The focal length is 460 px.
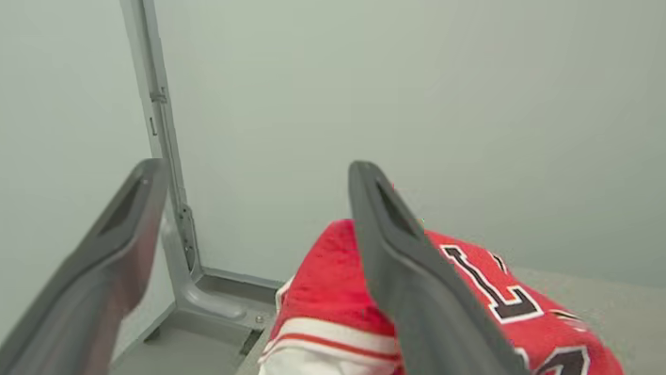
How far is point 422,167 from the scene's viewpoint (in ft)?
2.591

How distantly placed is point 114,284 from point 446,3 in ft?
2.301

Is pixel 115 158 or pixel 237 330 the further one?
pixel 237 330

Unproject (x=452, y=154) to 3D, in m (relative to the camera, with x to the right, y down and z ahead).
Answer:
(0.184, -0.054, 0.767)

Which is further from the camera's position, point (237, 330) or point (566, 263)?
point (237, 330)

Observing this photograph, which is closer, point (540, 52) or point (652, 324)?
point (652, 324)

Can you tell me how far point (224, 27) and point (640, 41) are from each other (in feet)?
1.992

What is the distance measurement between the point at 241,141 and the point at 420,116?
0.333m

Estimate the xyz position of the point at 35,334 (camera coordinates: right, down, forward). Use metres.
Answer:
(-0.041, 0.021, 0.059)

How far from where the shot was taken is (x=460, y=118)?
74.1 centimetres

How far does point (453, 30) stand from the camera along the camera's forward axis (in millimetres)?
695

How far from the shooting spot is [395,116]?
0.770 meters

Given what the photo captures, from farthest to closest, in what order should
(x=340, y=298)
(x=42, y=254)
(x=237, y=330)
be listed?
1. (x=237, y=330)
2. (x=42, y=254)
3. (x=340, y=298)

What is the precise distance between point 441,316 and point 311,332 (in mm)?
213

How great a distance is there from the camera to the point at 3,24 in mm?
509

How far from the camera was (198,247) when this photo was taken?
1.013 metres

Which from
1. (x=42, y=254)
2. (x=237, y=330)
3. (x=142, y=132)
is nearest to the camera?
(x=42, y=254)

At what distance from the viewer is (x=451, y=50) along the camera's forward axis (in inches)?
27.83

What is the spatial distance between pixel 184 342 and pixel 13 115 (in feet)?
1.915

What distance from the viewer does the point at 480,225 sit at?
0.800m

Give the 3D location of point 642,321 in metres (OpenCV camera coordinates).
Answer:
(0.247, 0.107, 0.424)

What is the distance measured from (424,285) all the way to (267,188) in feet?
2.732

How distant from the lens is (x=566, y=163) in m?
0.725
